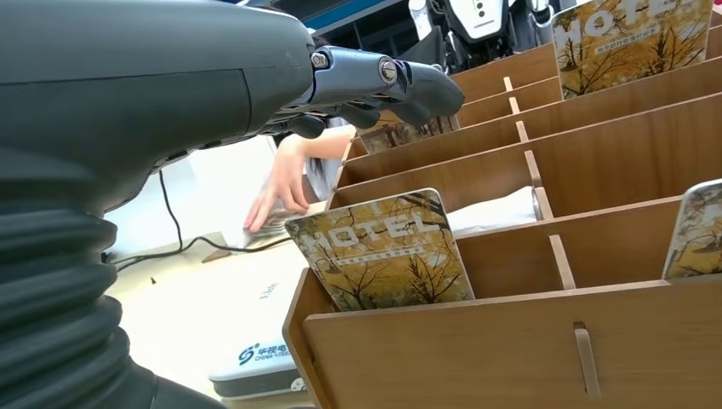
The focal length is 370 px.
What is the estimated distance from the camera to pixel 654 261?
112mm

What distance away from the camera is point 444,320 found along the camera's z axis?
112mm
